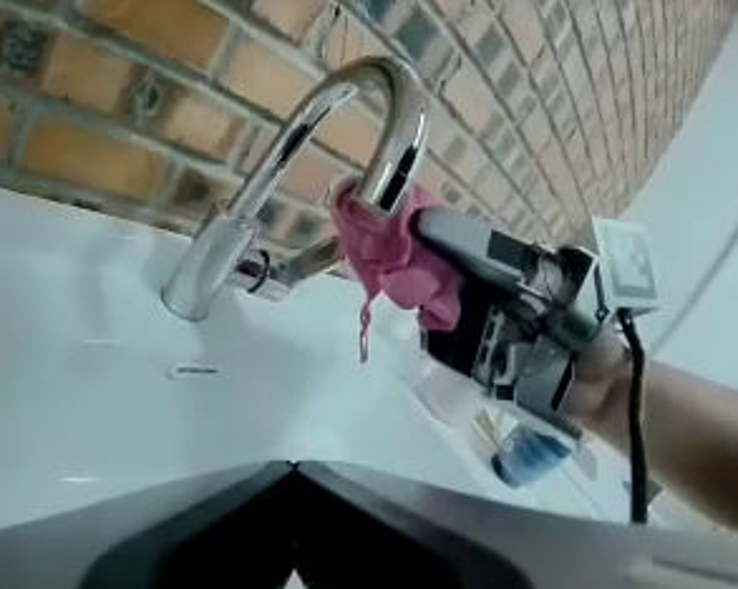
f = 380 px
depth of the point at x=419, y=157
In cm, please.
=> 17.7
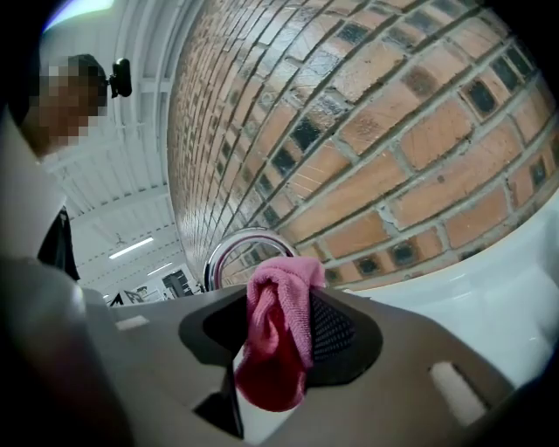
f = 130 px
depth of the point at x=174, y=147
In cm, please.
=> 80.0
